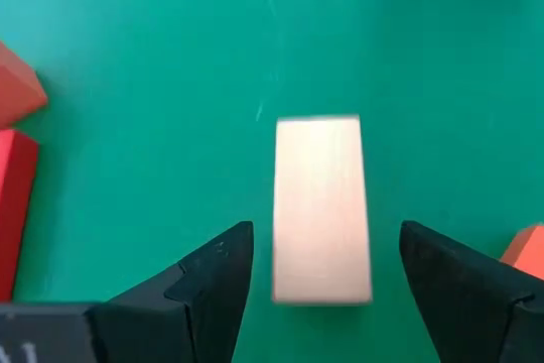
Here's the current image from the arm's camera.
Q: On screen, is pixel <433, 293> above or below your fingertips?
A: Below
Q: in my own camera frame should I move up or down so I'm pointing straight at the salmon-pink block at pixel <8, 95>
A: Up
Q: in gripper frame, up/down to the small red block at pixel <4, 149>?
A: 2.2 cm up
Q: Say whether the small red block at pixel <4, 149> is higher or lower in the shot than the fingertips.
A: Higher
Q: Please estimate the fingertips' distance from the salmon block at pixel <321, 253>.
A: 1.1 cm
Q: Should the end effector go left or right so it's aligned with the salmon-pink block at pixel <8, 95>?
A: Left
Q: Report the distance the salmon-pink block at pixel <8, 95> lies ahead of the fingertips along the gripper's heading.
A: 5.8 cm
